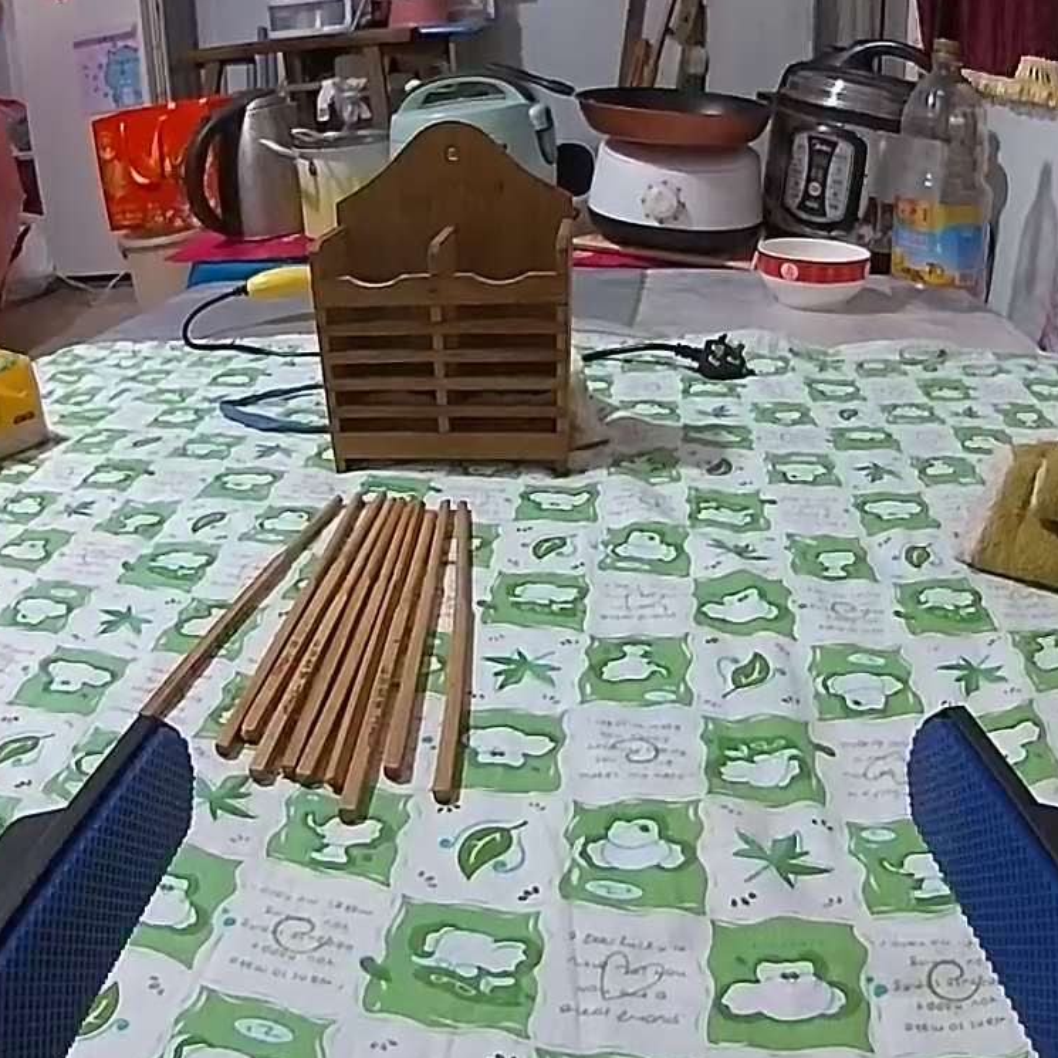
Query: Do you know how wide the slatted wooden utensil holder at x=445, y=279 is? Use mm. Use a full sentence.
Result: Edge to edge, the slatted wooden utensil holder at x=445, y=279 spans 144 mm.
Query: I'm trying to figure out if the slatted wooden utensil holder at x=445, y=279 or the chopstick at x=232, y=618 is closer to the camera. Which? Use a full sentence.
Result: In the comparison between the slatted wooden utensil holder at x=445, y=279 and the chopstick at x=232, y=618, the closer to the camera is the chopstick.
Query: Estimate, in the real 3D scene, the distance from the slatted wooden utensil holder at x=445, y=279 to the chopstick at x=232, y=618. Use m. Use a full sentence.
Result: The real-world distance between the slatted wooden utensil holder at x=445, y=279 and the chopstick at x=232, y=618 is approximately 0.214 m.
